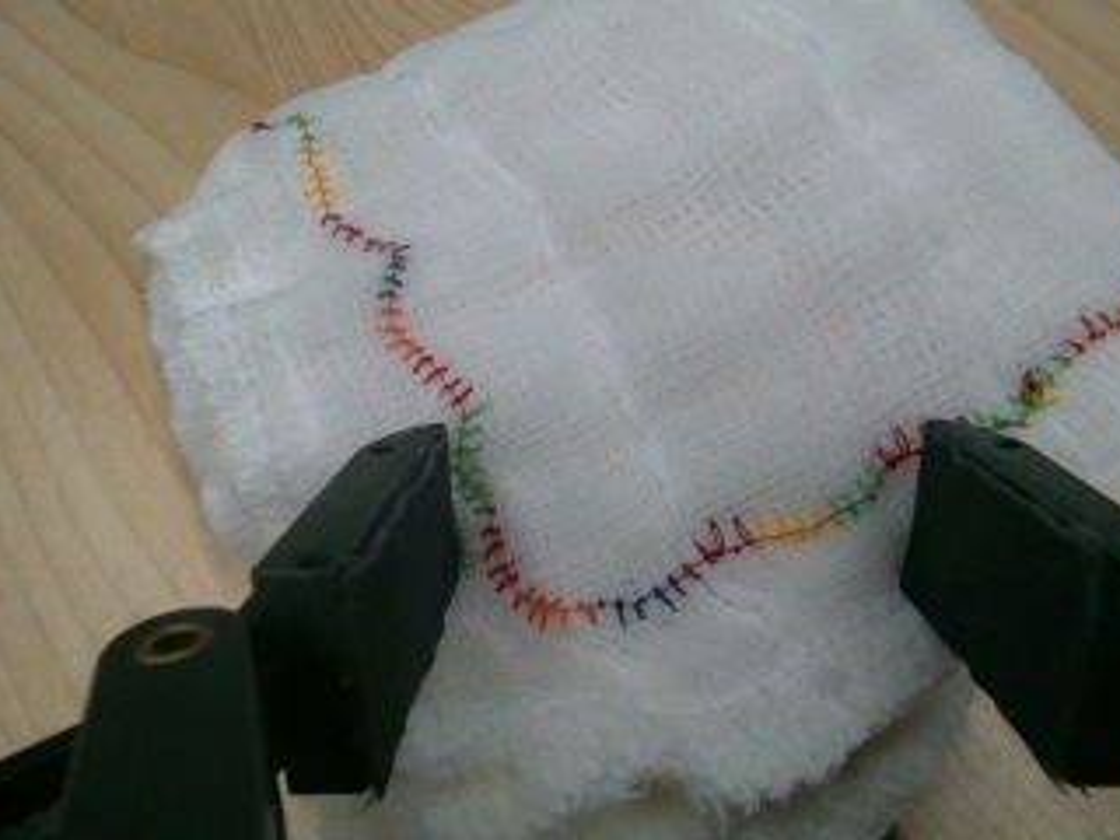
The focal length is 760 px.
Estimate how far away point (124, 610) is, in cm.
10.9
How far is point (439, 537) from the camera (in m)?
0.083
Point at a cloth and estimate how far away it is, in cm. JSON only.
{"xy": [673, 239], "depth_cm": 10.2}
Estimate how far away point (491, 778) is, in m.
0.078
